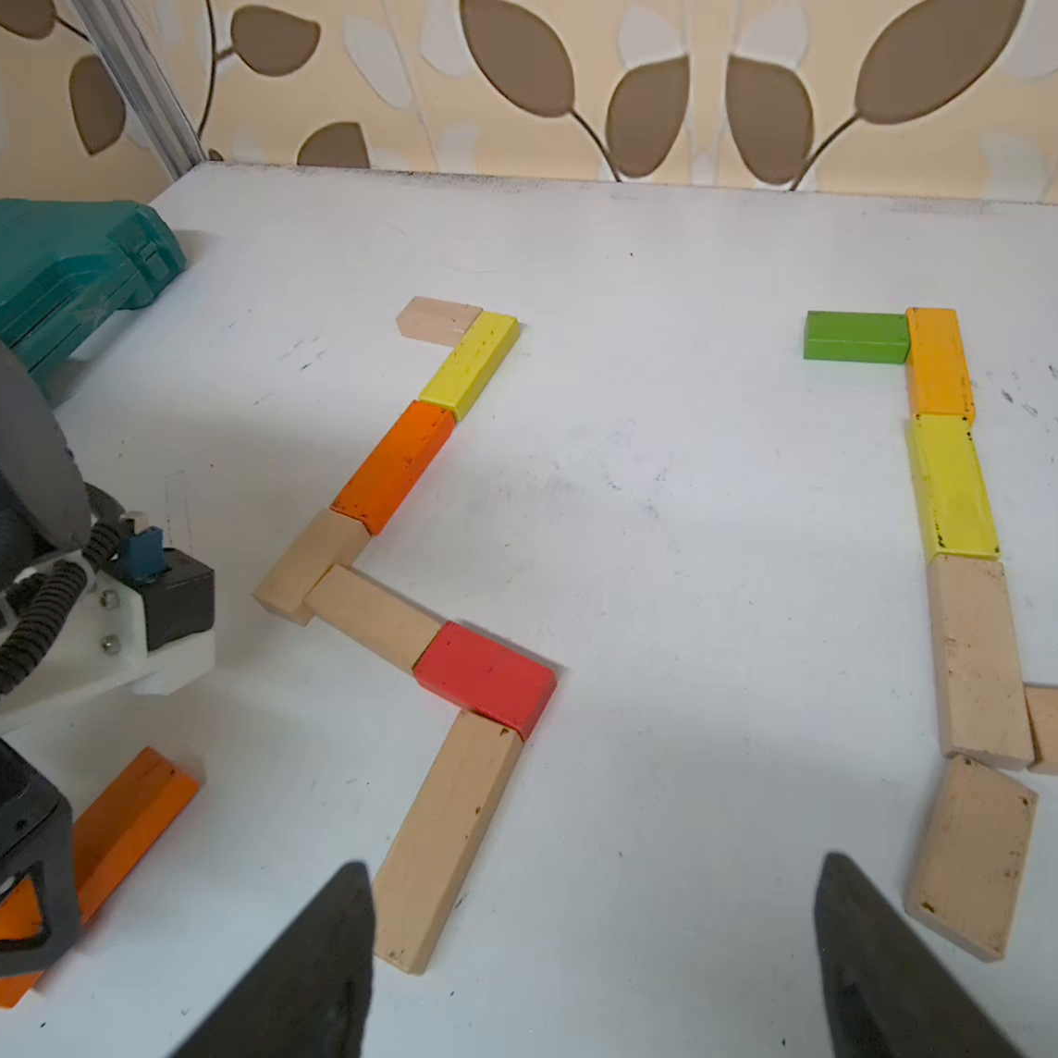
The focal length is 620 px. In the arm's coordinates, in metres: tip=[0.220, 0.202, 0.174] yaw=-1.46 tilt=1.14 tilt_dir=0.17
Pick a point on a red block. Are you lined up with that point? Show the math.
Red block: pixel (468, 668)
Going straight down, the gripper lands at: (634, 1006)
Error right in the image ≈ -0.072 m
Error up in the image ≈ 0.123 m
Image right, in the arm's axes = (cos(yaw), sin(yaw)) = (cos(-1.46), sin(-1.46)) = (0.111, -0.994)
Image up, in the arm's axes = (-sin(yaw), cos(yaw)) = (0.994, 0.111)
Move = error right × image right + error up × image up = -0.072 × (0.111, -0.994) + 0.123 × (0.994, 0.111) = (0.114, 0.085) m
Target = tip + move = (0.220, 0.202) + (0.114, 0.085) = (0.334, 0.287) m
Distance to move = √(0.114² + 0.085²) = 0.142 m
Lined up (within 0.02 m)? 0.142 ≥ 0.02, so no
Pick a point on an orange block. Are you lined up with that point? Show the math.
Orange block: pixel (382, 483)
Going straight down, the gripper lands at: (634, 1006)
Error right in the image ≈ -0.138 m
Error up in the image ≈ 0.241 m
Image right, in the arm's axes = (cos(yaw), sin(yaw)) = (cos(-1.46), sin(-1.46)) = (0.111, -0.994)
Image up, in the arm's axes = (-sin(yaw), cos(yaw)) = (0.994, 0.111)
Move = error right × image right + error up × image up = -0.138 × (0.111, -0.994) + 0.241 × (0.994, 0.111) = (0.224, 0.164) m
Target = tip + move = (0.220, 0.202) + (0.224, 0.164) = (0.444, 0.366) m
Distance to move = √(0.224² + 0.164²) = 0.278 m
Lined up (within 0.02 m)? 0.278 ≥ 0.02, so no
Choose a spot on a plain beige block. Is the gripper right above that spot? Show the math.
Plain beige block: pixel (431, 853)
Going straight down, the gripper lands at: (634, 1006)
Error right in the image ≈ -0.079 m
Error up in the image ≈ 0.047 m
Image right, in the arm's axes = (cos(yaw), sin(yaw)) = (cos(-1.46), sin(-1.46)) = (0.111, -0.994)
Image up, in the arm's axes = (-sin(yaw), cos(yaw)) = (0.994, 0.111)
Move = error right × image right + error up × image up = -0.079 × (0.111, -0.994) + 0.047 × (0.994, 0.111) = (0.038, 0.084) m
Target = tip + move = (0.220, 0.202) + (0.038, 0.084) = (0.258, 0.286) m
Distance to move = √(0.038² + 0.084²) = 0.092 m
Lined up (within 0.02 m)? 0.092 ≥ 0.02, so no
